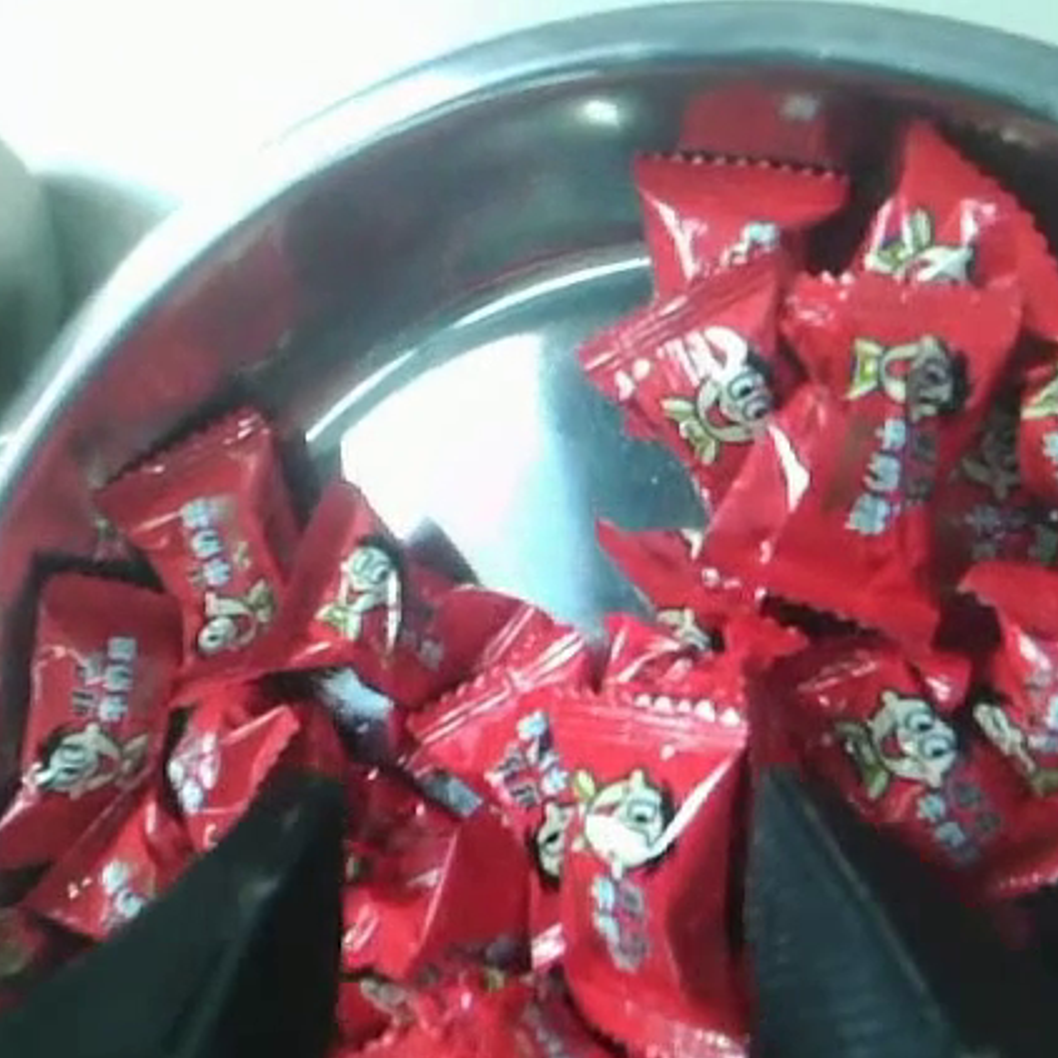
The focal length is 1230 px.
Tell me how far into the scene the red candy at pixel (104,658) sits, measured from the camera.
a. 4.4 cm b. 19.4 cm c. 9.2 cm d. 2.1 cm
b. 19.4 cm

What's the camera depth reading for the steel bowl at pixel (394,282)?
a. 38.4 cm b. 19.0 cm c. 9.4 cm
b. 19.0 cm

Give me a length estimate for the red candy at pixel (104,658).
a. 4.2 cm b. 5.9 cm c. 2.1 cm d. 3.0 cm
a. 4.2 cm

